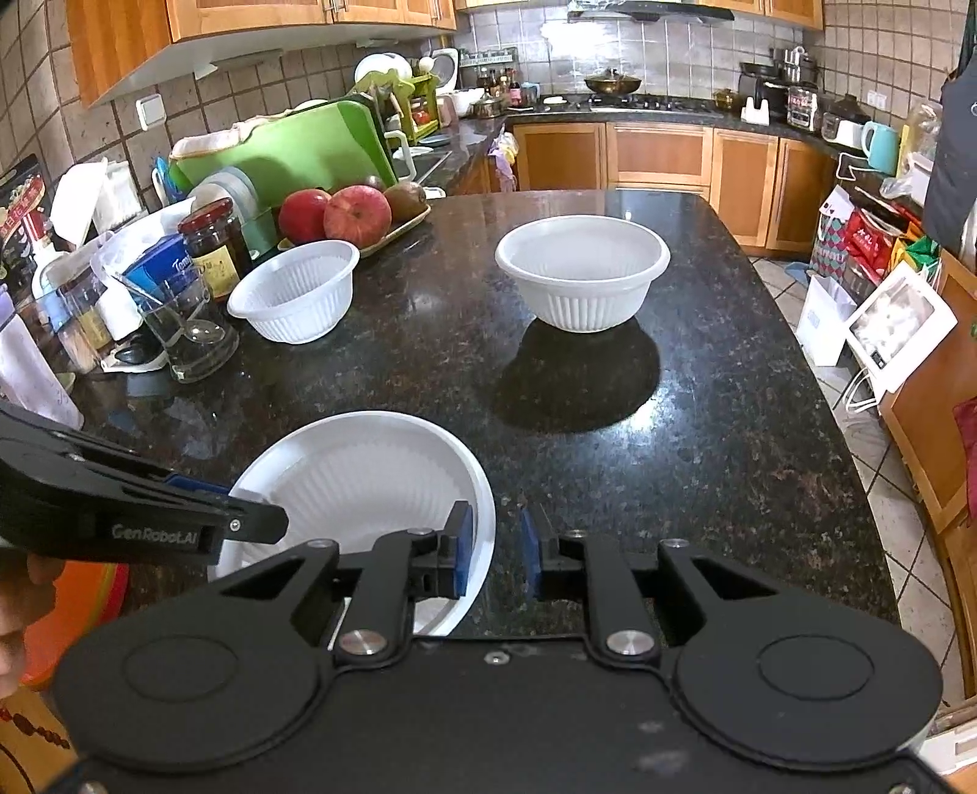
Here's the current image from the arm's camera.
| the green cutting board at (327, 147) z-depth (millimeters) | 576 |
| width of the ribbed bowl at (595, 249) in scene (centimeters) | 10.3 |
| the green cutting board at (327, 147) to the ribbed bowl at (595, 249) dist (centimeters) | 47.5 |
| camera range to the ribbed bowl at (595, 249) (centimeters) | 36.7 |
